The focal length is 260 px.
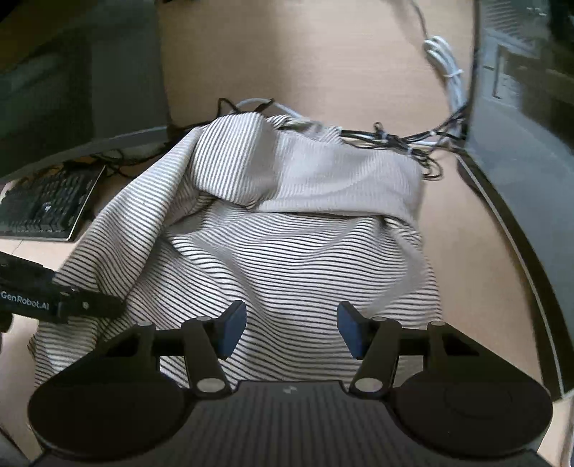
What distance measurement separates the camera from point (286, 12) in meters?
0.32

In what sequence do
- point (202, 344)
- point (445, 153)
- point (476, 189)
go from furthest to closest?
point (445, 153), point (476, 189), point (202, 344)

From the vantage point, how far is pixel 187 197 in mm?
275

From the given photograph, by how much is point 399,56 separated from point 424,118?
0.373 ft

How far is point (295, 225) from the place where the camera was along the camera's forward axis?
27.0 centimetres

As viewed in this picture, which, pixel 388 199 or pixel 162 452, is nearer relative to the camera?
pixel 162 452

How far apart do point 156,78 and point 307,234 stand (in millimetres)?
234

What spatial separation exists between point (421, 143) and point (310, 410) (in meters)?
0.44

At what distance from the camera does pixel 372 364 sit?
67 mm

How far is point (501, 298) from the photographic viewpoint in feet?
0.63

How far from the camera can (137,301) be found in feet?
0.65

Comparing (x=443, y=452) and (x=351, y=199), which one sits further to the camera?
(x=351, y=199)

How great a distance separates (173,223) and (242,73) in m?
0.29

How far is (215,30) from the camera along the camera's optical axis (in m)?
0.34

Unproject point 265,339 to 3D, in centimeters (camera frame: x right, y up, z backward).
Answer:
(-2.1, -6.4, -17.8)

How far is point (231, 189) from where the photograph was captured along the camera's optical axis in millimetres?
277

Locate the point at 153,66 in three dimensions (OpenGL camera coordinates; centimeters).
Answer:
(-15.6, 19.1, -22.2)

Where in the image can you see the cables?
(405,141)
